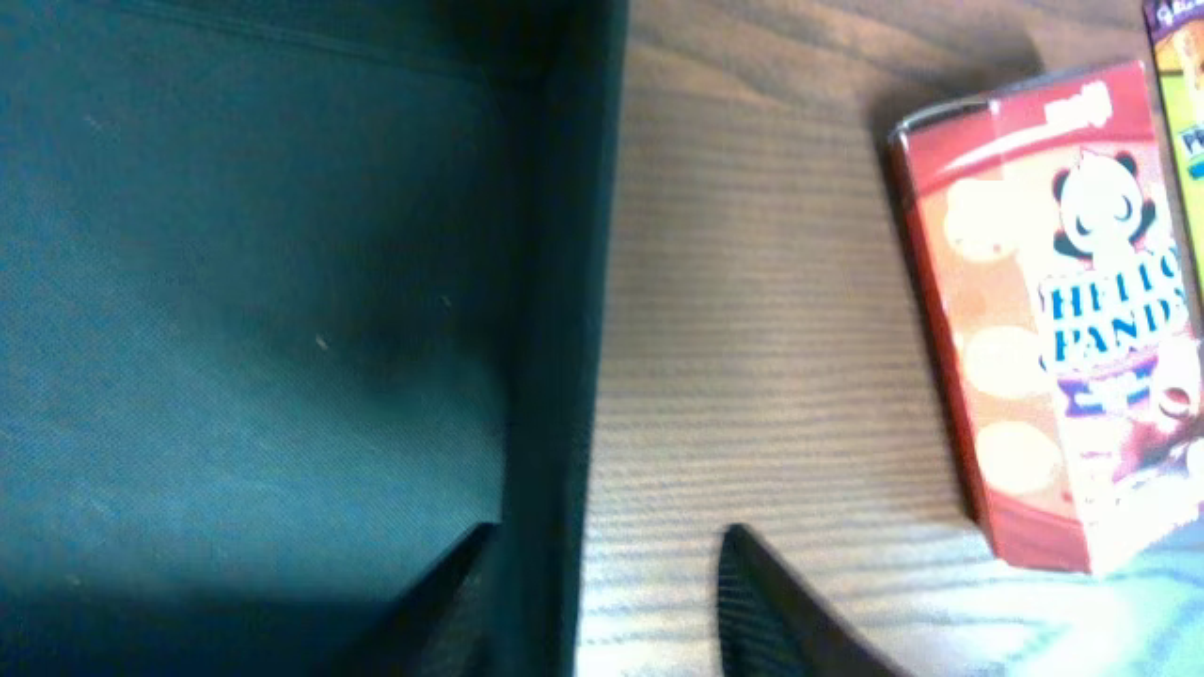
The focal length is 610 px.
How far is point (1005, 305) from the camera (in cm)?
17.2
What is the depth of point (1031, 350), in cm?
17.1
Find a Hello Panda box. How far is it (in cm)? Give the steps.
Location: (1046, 247)
Edges: (1012, 87), (1119, 565)
Size in the image = sqrt((1119 - 1012)**2 + (565 - 87)**2) = 490 px
True size ~ 14.2 cm
Depth = focal length * true size / size in the image = 610 * 14.2 / 490 = 17.7 cm
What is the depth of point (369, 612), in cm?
15.4
